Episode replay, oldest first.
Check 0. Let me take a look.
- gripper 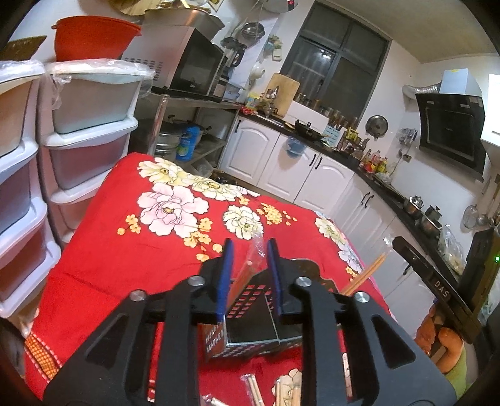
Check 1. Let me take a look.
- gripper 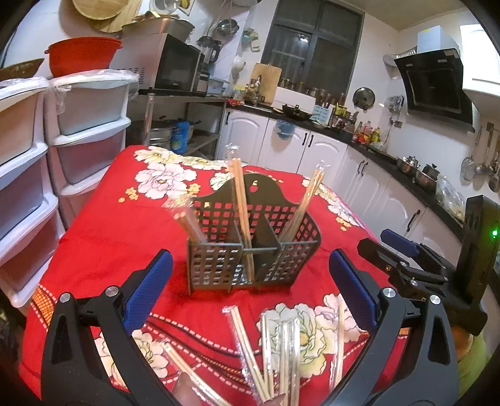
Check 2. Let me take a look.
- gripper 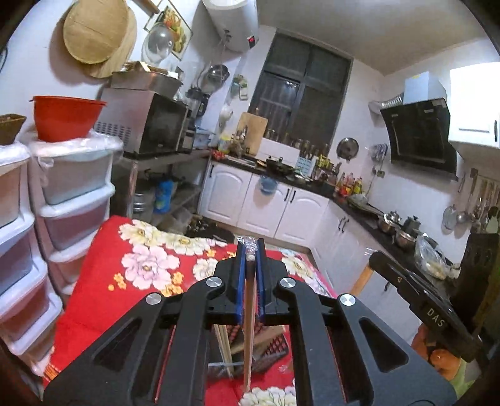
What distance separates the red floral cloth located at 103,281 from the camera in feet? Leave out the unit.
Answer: 1.1
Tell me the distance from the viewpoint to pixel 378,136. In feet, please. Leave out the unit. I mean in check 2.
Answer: 6.3
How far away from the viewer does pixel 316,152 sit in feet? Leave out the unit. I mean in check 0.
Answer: 5.4
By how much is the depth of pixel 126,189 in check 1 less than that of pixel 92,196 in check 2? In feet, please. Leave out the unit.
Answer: 0.2
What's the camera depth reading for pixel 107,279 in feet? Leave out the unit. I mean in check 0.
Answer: 0.7
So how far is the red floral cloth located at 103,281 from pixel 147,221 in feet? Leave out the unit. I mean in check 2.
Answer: 1.7
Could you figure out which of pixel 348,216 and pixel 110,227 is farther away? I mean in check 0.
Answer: pixel 348,216
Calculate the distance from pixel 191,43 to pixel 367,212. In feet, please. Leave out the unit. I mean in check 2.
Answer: 6.5
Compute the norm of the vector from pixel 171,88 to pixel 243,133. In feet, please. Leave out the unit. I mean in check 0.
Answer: 3.8
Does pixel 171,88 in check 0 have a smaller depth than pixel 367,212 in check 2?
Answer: Yes
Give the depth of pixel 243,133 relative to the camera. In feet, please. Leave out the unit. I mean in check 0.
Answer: 5.5
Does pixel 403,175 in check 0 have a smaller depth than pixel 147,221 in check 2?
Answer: No
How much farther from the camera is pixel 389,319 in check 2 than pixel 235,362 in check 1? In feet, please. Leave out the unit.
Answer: 1.4
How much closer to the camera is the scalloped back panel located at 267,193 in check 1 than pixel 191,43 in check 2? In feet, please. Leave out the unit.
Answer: 2.9
